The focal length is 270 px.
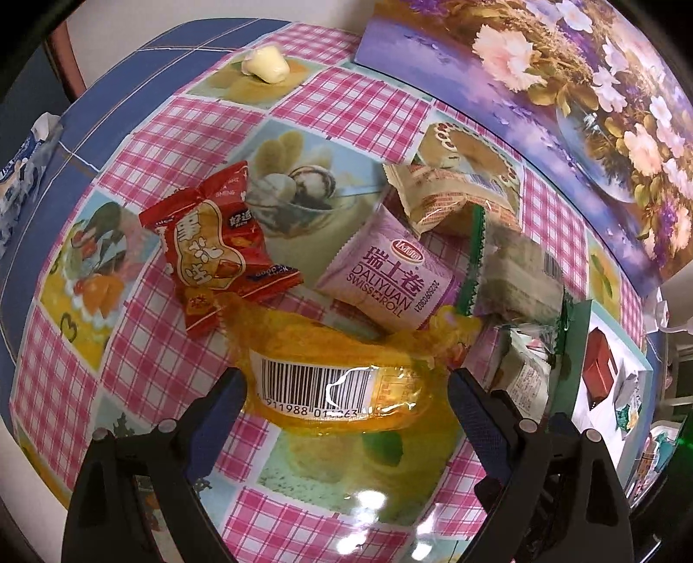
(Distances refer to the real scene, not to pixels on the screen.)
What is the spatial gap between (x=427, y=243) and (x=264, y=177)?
125 mm

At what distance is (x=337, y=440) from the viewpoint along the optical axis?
0.141 metres

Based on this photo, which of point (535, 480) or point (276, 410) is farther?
point (276, 410)

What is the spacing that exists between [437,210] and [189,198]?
5.47 inches

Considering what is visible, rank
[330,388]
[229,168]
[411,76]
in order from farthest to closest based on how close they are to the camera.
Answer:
[411,76], [229,168], [330,388]

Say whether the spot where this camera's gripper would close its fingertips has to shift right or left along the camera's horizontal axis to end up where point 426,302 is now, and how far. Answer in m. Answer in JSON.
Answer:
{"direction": "right", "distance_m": 0.041}

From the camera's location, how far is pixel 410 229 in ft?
0.491

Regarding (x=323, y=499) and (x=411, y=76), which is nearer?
(x=323, y=499)

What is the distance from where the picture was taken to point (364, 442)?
0.468 ft

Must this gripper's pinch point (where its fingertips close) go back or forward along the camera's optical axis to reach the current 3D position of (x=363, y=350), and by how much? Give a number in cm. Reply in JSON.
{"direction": "back", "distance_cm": 2.8}

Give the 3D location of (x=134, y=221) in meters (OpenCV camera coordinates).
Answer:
(-0.157, -0.057, 0.146)

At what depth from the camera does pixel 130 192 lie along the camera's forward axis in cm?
15.0

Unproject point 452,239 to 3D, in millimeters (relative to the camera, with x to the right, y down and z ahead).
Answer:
(80, -43, 183)

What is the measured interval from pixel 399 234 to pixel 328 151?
9.9 centimetres

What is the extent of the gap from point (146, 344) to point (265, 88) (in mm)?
245

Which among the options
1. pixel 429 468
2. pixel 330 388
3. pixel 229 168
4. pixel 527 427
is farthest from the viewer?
pixel 429 468

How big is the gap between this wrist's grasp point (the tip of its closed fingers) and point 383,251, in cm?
6.2

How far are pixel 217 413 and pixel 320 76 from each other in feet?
0.985

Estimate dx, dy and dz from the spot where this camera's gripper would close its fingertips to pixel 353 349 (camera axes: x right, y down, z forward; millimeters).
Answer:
(3, -15, -28)

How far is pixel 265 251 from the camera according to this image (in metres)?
0.146

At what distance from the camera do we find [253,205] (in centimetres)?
16.4

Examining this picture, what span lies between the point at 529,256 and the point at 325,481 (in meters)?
0.178

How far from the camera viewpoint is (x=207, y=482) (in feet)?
0.393

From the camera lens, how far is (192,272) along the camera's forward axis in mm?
111

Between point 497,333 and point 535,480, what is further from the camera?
point 497,333

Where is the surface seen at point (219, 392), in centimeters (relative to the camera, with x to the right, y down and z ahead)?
(-4.6, 3.5, 8.5)

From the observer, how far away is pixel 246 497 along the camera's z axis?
0.122m
